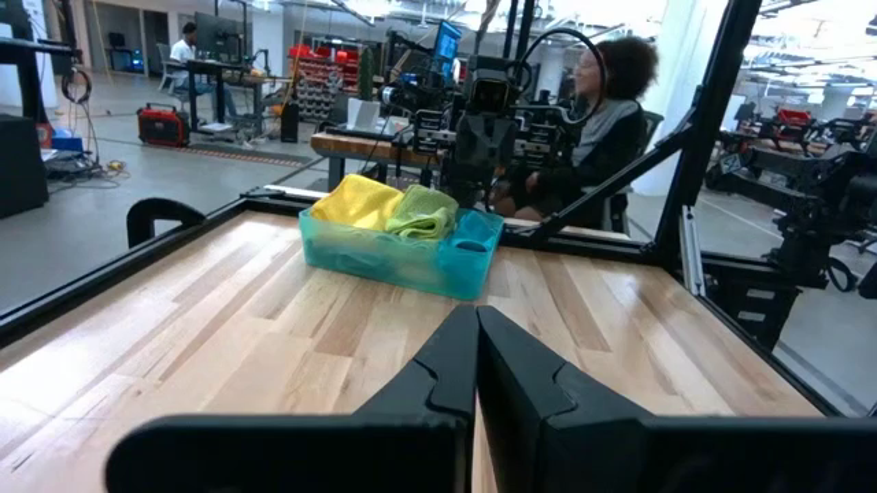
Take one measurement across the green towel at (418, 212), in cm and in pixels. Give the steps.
Physical size ≈ 8.6 cm
Endpoints: (396, 206), (454, 223)
Apparent size = √((454 - 396)² + (223 - 206)²) = 60 px
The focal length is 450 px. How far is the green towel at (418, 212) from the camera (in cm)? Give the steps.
Depth = focal length · physical size / apparent size = 450 · 8.6 / 60 = 64.5 cm
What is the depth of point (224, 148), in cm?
509.4
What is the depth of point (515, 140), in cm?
60.2
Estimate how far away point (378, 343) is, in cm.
43.9
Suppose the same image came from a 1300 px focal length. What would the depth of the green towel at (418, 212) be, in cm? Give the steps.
Depth = focal length · physical size / apparent size = 1300 · 8.6 / 60 = 186.3 cm
